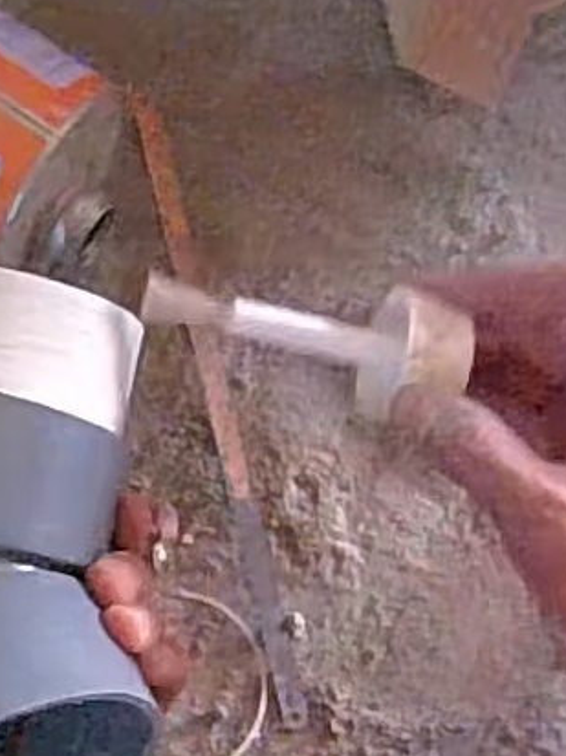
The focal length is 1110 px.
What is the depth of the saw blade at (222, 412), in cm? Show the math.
Edges: (143, 97), (297, 727)
Actual span: about 30.2 cm
Span in pixels = sqrt((297 - 143)^2 + (727 - 97)^2) = 649 px
Depth = focal length * actual span / span in pixels = 1110 * 30.2 / 649 = 51.7 cm
